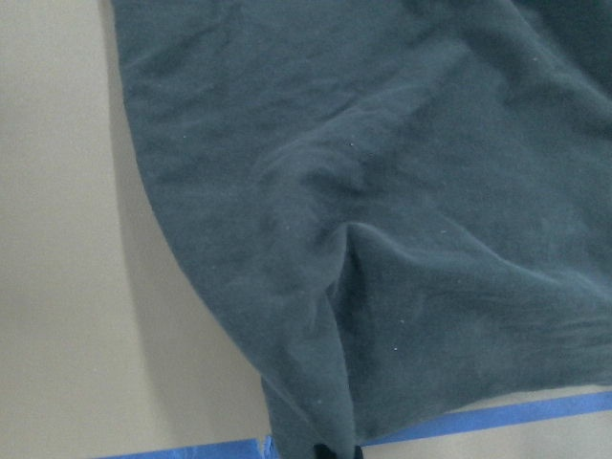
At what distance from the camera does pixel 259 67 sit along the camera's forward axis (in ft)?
0.70

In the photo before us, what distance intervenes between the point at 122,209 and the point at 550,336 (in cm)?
21.1

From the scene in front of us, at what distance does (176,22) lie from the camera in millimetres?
204

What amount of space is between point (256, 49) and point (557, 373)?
219 millimetres

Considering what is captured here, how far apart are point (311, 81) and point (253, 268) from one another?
0.10 meters

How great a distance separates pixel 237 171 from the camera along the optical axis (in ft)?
0.65

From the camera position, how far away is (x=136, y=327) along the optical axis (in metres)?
0.19

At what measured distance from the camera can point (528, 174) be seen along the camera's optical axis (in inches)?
9.37

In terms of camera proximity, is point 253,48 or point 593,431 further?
point 593,431

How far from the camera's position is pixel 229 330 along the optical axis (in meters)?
0.18

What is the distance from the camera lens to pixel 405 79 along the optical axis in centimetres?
22.7

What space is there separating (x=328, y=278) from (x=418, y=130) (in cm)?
9.4

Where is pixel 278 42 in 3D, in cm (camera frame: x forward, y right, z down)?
(21.7, -1.4, -9.2)

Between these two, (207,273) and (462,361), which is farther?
(462,361)

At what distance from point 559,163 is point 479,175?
0.05 m

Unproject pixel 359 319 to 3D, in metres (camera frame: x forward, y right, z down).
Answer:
(0.194, 0.023, 0.038)

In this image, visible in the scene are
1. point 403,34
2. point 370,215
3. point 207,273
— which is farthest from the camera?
point 403,34

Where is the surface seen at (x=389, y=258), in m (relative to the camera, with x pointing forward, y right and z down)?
(0.198, 0.037, 0.012)

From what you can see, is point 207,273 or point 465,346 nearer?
point 207,273

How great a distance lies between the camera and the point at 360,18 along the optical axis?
228mm

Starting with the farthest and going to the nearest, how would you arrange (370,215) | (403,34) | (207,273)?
(403,34) > (370,215) > (207,273)

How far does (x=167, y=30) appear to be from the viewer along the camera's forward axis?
0.663ft

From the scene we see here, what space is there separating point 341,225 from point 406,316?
5.1cm
